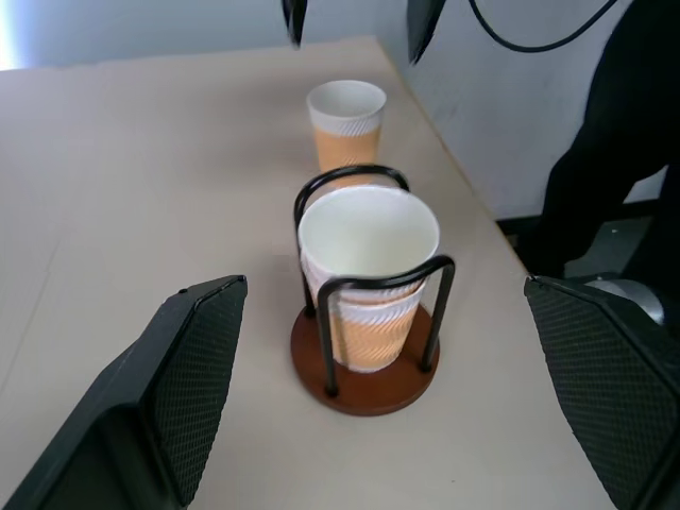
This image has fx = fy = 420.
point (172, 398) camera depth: 2.6 inches.
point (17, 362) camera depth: 12.1 inches.
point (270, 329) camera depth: 12.3 inches.
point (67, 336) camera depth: 12.6 inches.
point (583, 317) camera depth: 3.2 inches.
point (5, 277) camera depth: 14.3 inches.
